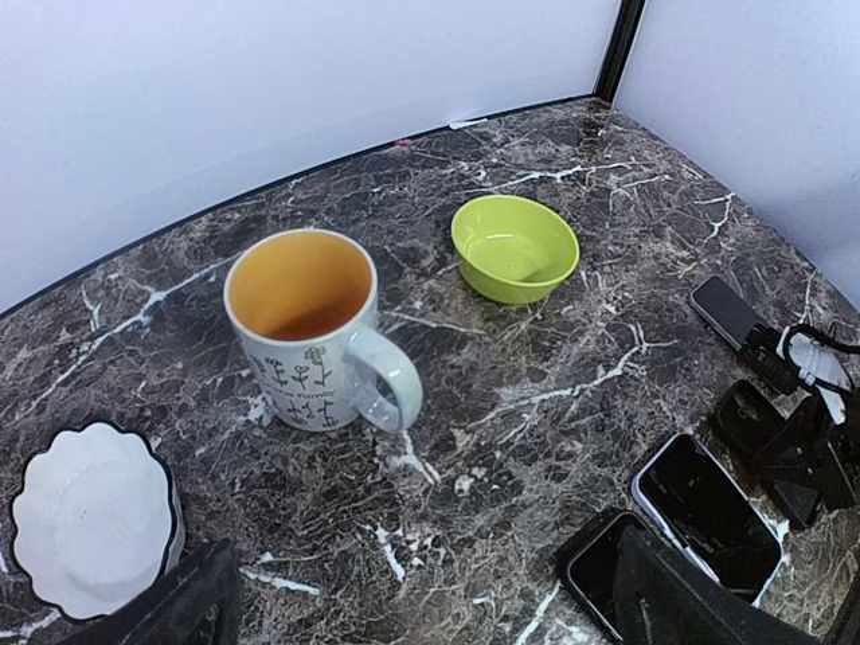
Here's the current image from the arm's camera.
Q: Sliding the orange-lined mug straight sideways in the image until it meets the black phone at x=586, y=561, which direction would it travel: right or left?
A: Right.
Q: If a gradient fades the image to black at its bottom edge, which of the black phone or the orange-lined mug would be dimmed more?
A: The black phone.
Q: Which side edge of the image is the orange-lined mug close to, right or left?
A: Left.
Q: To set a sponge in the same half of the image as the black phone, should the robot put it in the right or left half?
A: Right.
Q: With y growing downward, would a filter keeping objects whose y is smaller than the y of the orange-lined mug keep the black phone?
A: No.
